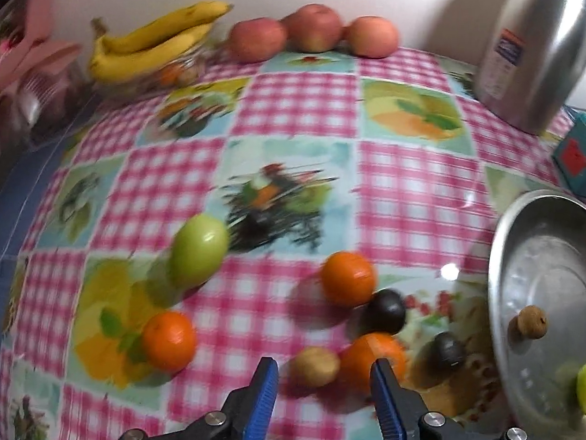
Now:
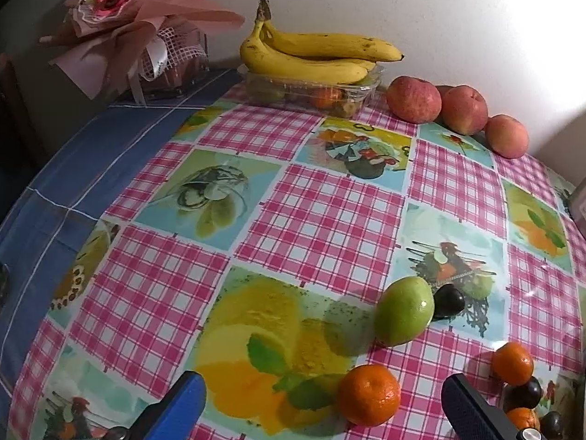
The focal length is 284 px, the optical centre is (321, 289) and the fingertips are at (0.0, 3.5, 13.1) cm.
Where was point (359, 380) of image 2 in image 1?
[148, 328]
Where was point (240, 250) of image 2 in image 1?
[93, 242]
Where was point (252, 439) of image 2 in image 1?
[111, 396]
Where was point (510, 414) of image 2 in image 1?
[351, 344]
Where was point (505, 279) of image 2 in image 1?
[352, 180]
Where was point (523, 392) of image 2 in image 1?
[371, 312]
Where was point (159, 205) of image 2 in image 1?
[49, 229]
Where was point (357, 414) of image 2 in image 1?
[150, 358]
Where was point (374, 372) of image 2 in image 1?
[160, 317]
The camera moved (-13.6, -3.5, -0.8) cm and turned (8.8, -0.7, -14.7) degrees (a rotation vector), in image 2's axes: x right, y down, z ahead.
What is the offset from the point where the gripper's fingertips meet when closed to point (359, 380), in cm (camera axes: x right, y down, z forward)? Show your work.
Match in image 1: (148, 328)
Lens distortion: too large to triangulate
Estimated depth: about 16.0 cm
Right of the camera: about 2.3 cm
Down from the camera: about 5.3 cm
Offset = (right, down, depth) - fingertips = (2.3, 5.3, 16.0) - (0.0, 3.5, 13.1) = (2.3, 1.8, 2.9) cm
Between the fingers? no
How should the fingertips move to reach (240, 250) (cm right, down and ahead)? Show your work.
Match in image 1: (93, 242)
Lens distortion: too large to triangulate
Estimated depth: about 22.6 cm
Right of the camera: about -6.7 cm
Down from the camera: about -3.3 cm
Offset = (right, down, depth) - fingertips = (-6.7, -3.3, 22.6) - (0.0, 3.5, 13.1) = (-6.7, -6.8, 9.5) cm
Between the fingers? no
